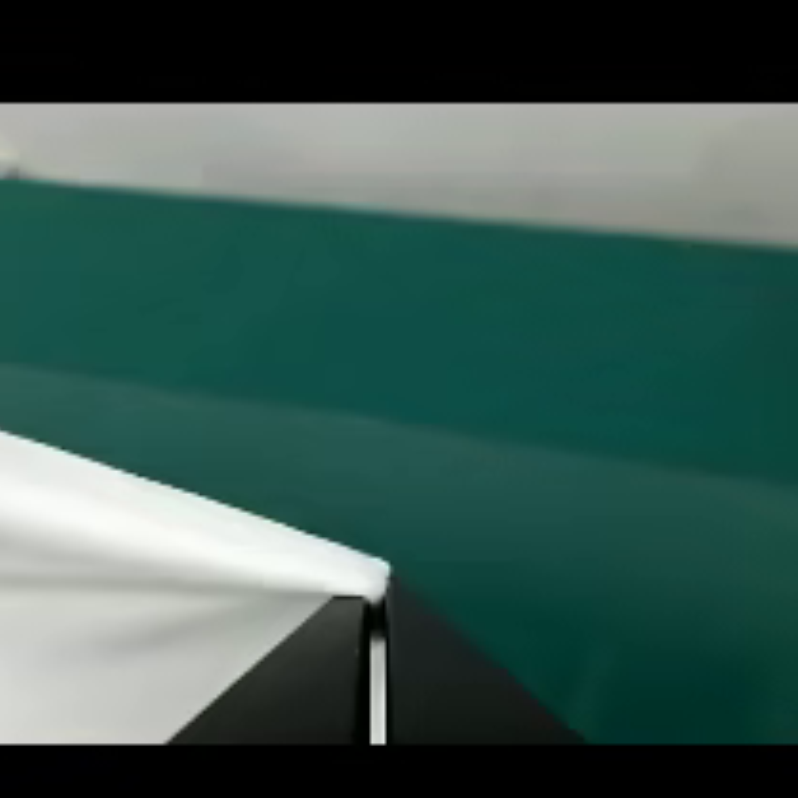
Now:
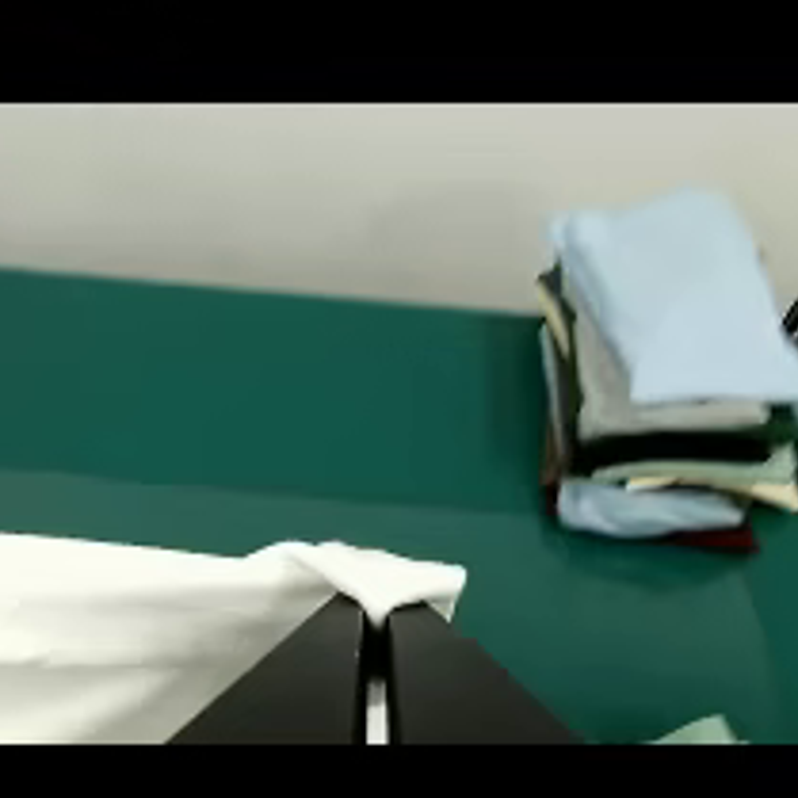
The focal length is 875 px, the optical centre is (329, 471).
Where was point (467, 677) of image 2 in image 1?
on the gripper
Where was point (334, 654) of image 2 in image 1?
on the gripper
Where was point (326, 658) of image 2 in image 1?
on the gripper
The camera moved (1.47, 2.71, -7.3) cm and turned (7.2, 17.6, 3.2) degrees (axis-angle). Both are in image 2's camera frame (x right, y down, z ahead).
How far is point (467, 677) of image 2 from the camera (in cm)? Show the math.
Match in image 1: it moves with the camera, so can't triangulate
Estimated depth ≈ 12.0 cm
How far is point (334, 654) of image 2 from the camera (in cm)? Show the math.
Match in image 1: it moves with the camera, so can't triangulate
Estimated depth ≈ 12.9 cm
